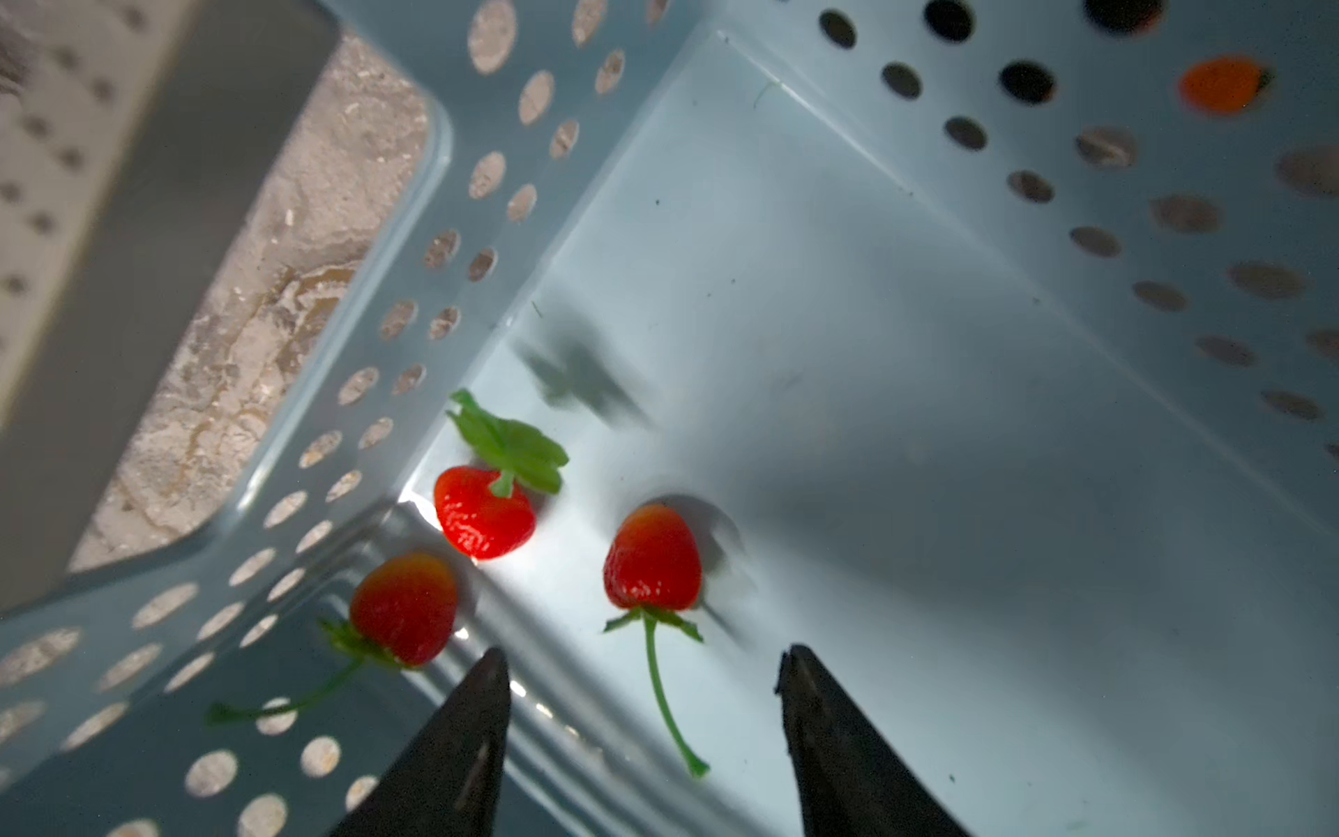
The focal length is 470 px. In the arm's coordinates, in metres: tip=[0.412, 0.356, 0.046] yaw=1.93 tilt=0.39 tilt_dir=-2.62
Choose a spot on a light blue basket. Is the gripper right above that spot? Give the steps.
Light blue basket: at (1087, 182)
Spot straight below the gripper: (660, 632)
Error right in the image: about 0.074 m
Error up in the image: about 0.089 m
Image right, in the arm's axes = (cos(yaw), sin(yaw)) = (cos(1.93), sin(1.93)) = (-0.352, 0.936)
Image up, in the arm's axes = (-sin(yaw), cos(yaw)) = (-0.936, -0.352)
Move = error right * image right + error up * image up = 0.074 * (-0.352, 0.936) + 0.089 * (-0.936, -0.352) = (-0.109, 0.038) m
Goal = tip + move = (0.412, 0.356) + (-0.109, 0.038) = (0.303, 0.394) m
Distance to move = sqrt((-0.109)^2 + 0.038^2) = 0.115 m
Lined up (within 0.02 m)? 0.115 >= 0.02, so no
